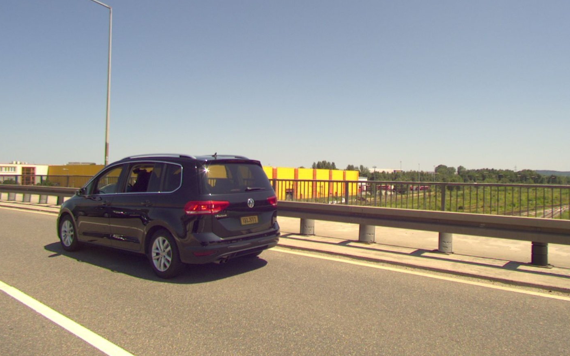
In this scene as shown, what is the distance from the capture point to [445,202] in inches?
350

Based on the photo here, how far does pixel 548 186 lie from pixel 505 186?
2.42ft

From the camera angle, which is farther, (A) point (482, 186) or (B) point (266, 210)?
(A) point (482, 186)

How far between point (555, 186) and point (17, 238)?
10.8 m

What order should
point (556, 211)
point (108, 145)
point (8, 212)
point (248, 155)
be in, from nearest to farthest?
1. point (248, 155)
2. point (556, 211)
3. point (8, 212)
4. point (108, 145)

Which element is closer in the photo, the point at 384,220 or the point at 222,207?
the point at 222,207

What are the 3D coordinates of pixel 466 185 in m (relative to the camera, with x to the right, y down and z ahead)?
(3.86, 0.15, 8.63)

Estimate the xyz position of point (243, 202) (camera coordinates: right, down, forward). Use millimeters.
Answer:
(-474, 265, 4668)

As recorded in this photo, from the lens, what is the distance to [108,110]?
18150 mm

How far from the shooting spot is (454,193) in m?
8.77

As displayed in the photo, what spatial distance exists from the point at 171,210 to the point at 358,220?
324 cm

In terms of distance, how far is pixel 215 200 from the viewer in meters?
4.81

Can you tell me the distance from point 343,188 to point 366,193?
0.75 metres

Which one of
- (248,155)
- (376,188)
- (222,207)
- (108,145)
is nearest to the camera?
(222,207)

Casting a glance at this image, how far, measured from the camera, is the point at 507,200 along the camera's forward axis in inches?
316

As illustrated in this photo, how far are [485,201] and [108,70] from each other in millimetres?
16433

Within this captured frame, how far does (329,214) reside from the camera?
7.17 metres

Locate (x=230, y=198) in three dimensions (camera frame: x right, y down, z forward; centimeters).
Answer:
(-62, 23, 467)

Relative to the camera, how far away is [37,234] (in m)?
9.24

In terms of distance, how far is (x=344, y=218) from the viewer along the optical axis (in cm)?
710

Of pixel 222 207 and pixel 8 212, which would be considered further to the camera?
pixel 8 212

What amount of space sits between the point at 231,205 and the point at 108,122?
15620mm

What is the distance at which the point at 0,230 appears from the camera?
9.83 metres
